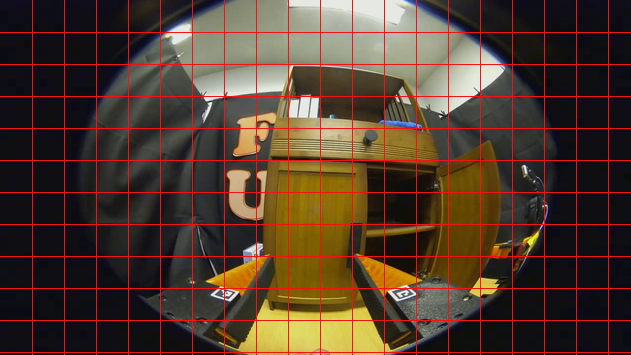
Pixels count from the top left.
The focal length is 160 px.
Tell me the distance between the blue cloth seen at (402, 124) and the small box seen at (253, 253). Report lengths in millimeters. 751 millimetres
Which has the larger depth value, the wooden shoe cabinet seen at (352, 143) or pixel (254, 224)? Pixel (254, 224)
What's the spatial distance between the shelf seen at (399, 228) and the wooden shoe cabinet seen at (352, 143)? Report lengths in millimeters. 351 millimetres
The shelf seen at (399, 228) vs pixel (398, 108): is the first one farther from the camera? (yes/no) No
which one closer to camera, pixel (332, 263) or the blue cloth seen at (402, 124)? Pixel (332, 263)
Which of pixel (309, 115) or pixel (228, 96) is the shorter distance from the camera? Pixel (309, 115)
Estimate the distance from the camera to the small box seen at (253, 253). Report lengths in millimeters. 482 millimetres
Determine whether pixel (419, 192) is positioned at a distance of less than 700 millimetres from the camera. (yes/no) Yes
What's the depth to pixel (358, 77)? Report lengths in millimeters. 616 millimetres
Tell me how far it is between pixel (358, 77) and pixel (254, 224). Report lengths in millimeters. 1036 millimetres
